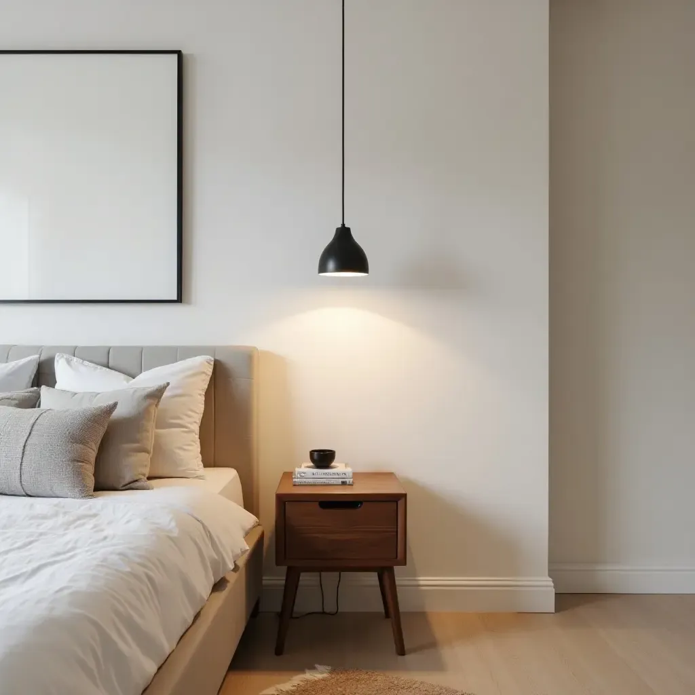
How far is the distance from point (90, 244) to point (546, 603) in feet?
8.00

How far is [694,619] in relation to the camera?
2.62 metres

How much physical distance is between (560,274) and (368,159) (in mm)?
1026

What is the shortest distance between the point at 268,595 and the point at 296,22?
2.41m

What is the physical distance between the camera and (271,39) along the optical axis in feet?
9.02

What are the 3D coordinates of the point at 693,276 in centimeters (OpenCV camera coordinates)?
(158, -32, 297)

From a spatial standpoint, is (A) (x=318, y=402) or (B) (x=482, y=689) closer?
(B) (x=482, y=689)

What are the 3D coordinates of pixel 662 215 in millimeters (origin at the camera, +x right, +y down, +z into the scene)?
(1442, -604, 2973)

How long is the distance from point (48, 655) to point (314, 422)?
1.78m

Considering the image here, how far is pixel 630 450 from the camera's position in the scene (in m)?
2.96

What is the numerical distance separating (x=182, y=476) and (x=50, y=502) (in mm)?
599

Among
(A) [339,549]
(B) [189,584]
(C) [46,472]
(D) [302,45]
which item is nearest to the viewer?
(B) [189,584]

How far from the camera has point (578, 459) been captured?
9.71 feet

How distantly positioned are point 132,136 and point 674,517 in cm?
293

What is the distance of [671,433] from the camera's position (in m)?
2.97

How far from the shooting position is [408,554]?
2.75m

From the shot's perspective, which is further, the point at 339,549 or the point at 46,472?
the point at 339,549

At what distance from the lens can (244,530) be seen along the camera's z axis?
2.19m

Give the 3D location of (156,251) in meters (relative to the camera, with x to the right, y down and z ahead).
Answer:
(-0.81, -0.41, 2.76)

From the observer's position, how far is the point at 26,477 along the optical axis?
195 centimetres

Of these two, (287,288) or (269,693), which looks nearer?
(269,693)

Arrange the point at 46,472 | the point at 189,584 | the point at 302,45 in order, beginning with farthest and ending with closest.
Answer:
the point at 302,45
the point at 46,472
the point at 189,584

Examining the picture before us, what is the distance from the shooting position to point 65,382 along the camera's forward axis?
2521 mm
